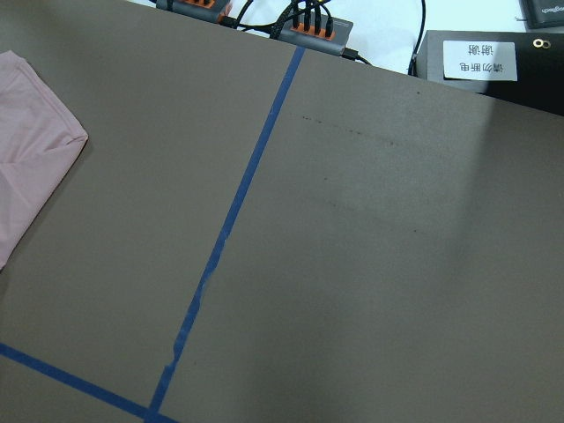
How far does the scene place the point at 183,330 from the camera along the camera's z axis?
0.39 metres

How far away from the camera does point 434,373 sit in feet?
1.19

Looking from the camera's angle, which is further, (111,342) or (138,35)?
(138,35)

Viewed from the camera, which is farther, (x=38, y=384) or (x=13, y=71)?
(x=13, y=71)

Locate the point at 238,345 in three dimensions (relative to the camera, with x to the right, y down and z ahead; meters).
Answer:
(-0.042, 0.127, 0.381)

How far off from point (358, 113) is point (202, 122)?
0.17 metres

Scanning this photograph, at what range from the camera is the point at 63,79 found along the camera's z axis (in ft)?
1.53

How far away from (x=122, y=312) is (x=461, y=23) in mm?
554

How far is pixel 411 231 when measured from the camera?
1.291ft

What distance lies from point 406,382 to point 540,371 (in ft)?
0.38

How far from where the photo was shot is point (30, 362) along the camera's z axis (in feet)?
1.29

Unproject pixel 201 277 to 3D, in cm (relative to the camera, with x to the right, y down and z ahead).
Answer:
(-8.0, 6.6, 39.9)

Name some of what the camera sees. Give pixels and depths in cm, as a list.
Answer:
- labelled black box (480, 63): 46.4 cm

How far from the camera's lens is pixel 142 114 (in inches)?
17.60

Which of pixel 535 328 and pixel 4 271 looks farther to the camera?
pixel 4 271

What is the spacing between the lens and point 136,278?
0.40 meters

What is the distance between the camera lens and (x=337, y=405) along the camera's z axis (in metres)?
0.36

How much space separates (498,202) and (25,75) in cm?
53.3
